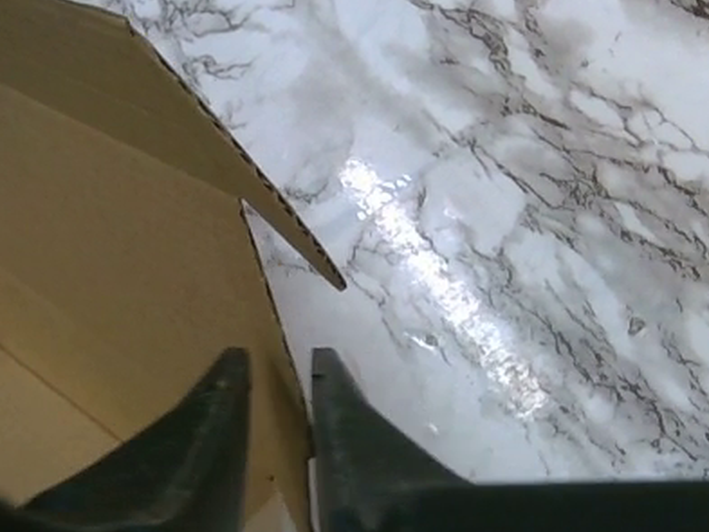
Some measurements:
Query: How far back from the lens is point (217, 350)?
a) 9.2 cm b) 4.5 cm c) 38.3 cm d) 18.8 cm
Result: d
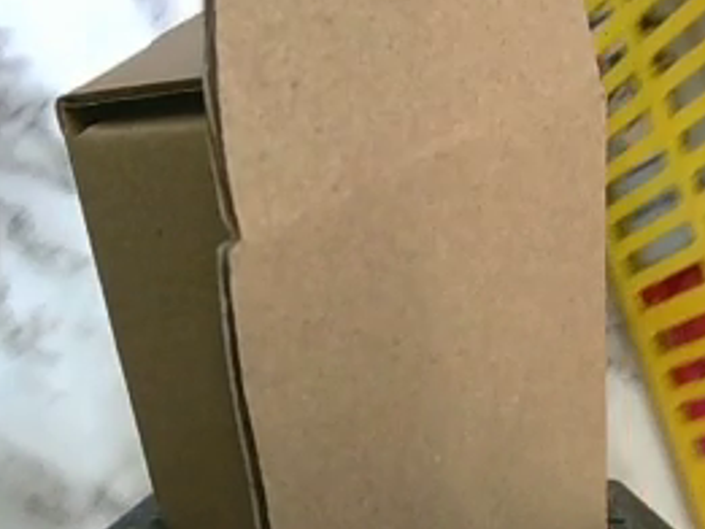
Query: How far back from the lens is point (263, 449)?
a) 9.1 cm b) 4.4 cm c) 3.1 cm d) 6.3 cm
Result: a
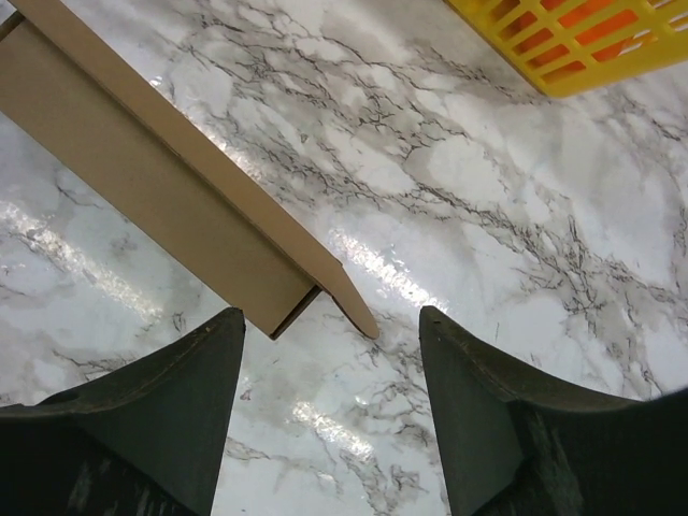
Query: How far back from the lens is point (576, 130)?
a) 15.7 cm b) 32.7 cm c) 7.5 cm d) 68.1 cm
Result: b
